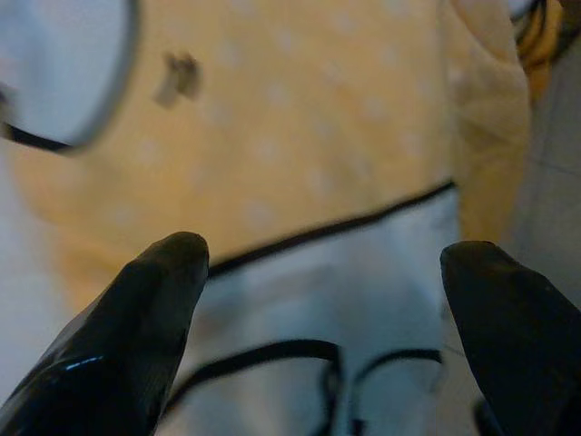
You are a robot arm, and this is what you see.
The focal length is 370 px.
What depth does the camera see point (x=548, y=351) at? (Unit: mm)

61 mm

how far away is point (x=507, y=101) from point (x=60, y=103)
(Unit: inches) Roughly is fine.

11 in

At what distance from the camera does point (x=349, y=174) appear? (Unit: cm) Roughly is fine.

16 cm

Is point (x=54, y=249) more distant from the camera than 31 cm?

no

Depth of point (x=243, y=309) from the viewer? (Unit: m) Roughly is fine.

0.14 m

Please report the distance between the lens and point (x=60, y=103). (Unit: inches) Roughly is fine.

6 in

